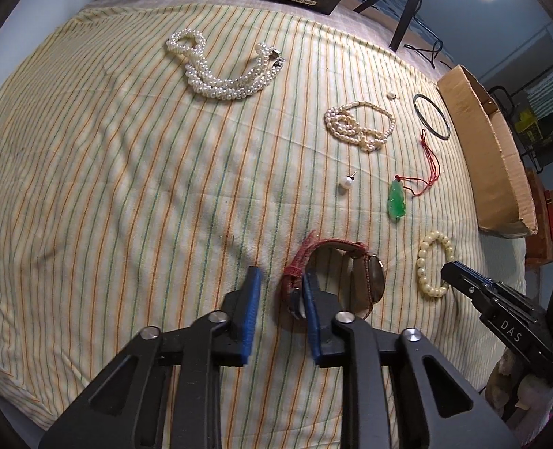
striped cloth in view ... 1
the red-strap watch @ column 336, row 275 rearward offset from the point at column 223, row 372 ... 0.029 m
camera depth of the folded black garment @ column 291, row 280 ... folded black garment not found
